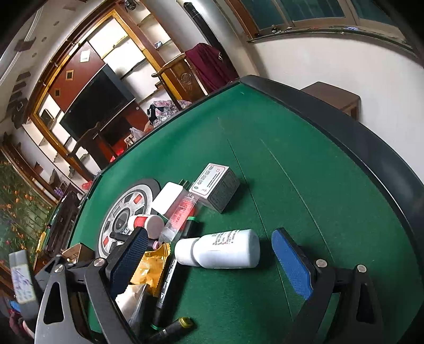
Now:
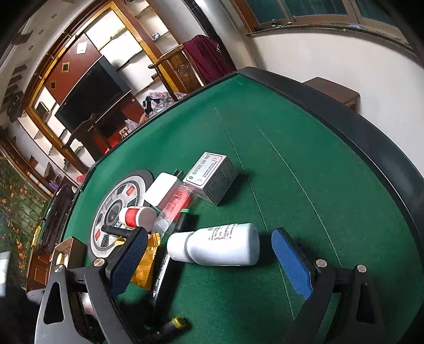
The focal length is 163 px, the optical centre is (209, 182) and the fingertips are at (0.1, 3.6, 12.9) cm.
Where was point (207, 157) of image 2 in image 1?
[211, 168]
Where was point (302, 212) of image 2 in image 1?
[300, 219]
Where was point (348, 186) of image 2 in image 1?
[344, 193]
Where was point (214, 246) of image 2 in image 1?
[218, 250]
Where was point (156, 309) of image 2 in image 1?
[163, 311]
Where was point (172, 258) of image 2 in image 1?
[179, 262]
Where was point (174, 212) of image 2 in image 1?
[180, 222]
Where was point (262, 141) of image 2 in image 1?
[263, 150]
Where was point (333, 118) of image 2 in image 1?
[330, 126]
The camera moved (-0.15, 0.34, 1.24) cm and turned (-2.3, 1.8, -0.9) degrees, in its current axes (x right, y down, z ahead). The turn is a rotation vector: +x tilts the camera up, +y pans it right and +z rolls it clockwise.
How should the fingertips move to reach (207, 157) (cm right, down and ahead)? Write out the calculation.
Same point in image 1: (211, 168)
Lens distortion: small
With the camera's turn undone = (211, 168) rotated by (2.3, -1.8, 0.9) degrees = (206, 161)
Parallax in y = 161 - 157 = 4 px, too small to triangulate
Depth by eye ≈ 18.3 cm
Right of the camera = (x - centre x) * depth / focal length = (207 - 209) * 18.3 / 163 = -0.2 cm
Down from the camera = (y - centre y) * depth / focal length = (157 - 182) * 18.3 / 163 = -2.8 cm
From the fingertips = (right, down, depth) - fingertips = (-0.2, -2.8, 18.3) - (0.1, 3.6, 12.9) = (-0.3, -6.4, 5.4) cm
Between the fingers? no
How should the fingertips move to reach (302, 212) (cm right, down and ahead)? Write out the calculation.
Same point in image 1: (300, 219)
Lens distortion: large, but it mostly cancels out here
With the camera's turn undone = (300, 219) rotated by (2.3, -1.8, 0.9) degrees = (292, 213)
Parallax in x = 292 - 302 = -10 px
Pixels from centre = 292 - 209 = 83 px
Depth = (focal length * move right - pixels from centre * move ahead) / parallax = (163 * (-0.15) - 83 * 1.24) / (-10) = (-24.45 - 102.92) / (-10) = -127.37 / (-10) = 12.7 cm
Right of the camera ≈ 8.3 cm
Down from the camera ≈ 2.7 cm
From the fingertips = (right, down, depth) - fingertips = (8.3, 2.7, 12.7) - (0.1, 3.6, 12.9) = (8.2, -0.9, -0.2) cm
Between the fingers? no
